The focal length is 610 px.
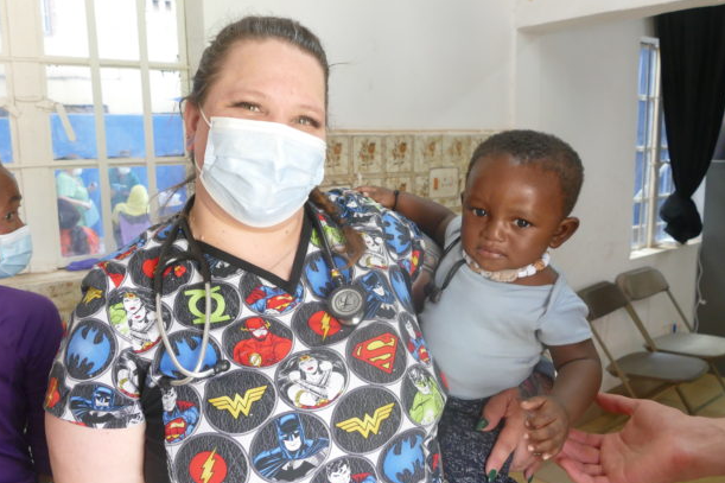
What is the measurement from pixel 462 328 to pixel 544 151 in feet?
1.35

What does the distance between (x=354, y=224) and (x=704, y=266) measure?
517cm

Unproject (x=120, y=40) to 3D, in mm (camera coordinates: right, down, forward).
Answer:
(-892, -738, 2198)

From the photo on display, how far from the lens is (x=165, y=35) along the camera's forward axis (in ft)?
7.49

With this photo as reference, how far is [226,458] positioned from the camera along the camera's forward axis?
90 cm

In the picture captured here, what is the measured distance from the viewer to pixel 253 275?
1.01 metres

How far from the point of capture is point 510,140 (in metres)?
1.32

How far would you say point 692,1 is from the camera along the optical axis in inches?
108

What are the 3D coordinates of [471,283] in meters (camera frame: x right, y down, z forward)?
(0.23, 0.09, 1.30)

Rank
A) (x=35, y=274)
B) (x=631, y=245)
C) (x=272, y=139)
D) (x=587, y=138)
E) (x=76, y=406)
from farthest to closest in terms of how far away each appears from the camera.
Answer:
(x=631, y=245)
(x=587, y=138)
(x=35, y=274)
(x=272, y=139)
(x=76, y=406)

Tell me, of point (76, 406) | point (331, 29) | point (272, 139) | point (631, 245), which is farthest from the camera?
point (631, 245)

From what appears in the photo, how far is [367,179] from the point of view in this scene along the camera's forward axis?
2692 millimetres

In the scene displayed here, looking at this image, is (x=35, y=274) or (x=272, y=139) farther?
(x=35, y=274)

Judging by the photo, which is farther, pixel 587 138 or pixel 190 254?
pixel 587 138

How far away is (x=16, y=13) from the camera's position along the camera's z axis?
6.40 feet

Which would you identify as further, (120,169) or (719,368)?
(719,368)

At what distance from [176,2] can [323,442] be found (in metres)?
1.89

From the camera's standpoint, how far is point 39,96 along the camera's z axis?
79.5 inches

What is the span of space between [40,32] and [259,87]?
55.1 inches

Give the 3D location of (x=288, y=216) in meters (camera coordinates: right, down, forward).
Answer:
(-0.13, -0.04, 1.09)

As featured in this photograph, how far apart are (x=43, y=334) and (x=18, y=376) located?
117mm

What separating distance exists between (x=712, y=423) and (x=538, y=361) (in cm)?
35

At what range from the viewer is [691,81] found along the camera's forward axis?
478 centimetres
